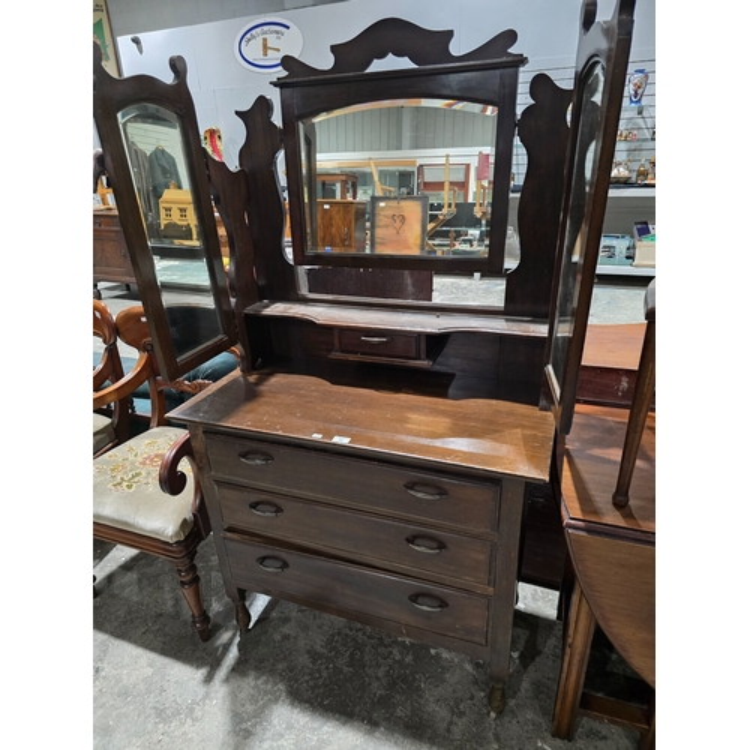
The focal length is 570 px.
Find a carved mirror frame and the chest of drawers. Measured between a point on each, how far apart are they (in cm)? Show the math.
Carved mirror frame: pixel (135, 222), depth: about 123.1 cm
Chest of drawers: pixel (372, 504), depth: about 134.8 cm
Gap across the image: about 81.6 cm
Depth gap = 134.8 - 123.1 = 11.7 cm
Total distance = sqrt(gap across the image^2 + depth gap^2) = sqrt(81.6^2 + 11.7^2) = 82.4 cm
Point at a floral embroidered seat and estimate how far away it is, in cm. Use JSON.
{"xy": [150, 480], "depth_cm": 171.4}
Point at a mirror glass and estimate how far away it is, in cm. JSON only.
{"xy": [578, 219], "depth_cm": 115.6}
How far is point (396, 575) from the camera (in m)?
1.413
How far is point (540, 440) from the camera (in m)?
1.279
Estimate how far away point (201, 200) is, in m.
1.435
